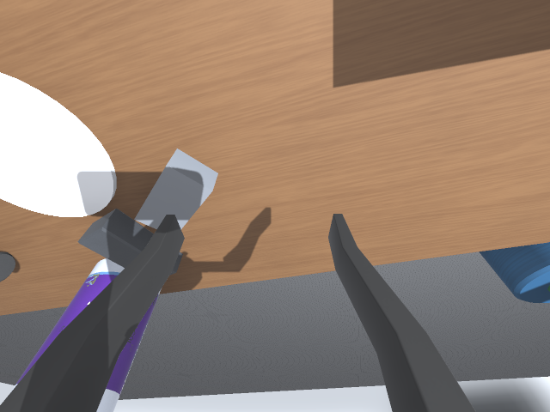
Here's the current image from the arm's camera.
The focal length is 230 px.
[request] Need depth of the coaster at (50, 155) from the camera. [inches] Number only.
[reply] 5.5
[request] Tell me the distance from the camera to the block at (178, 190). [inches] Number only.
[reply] 5.5
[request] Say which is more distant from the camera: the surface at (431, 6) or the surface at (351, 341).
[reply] surface at (351, 341)
